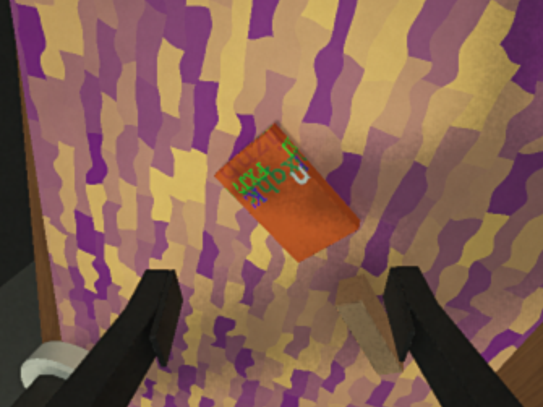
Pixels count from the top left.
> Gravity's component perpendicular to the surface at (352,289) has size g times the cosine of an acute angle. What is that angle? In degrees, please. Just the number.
90
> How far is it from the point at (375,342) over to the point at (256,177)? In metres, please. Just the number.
0.109
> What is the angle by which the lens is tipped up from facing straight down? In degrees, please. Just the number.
36
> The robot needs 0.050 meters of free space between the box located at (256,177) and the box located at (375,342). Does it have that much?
no
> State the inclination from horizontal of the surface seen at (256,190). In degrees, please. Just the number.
0
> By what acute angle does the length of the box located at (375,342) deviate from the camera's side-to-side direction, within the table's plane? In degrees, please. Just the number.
59
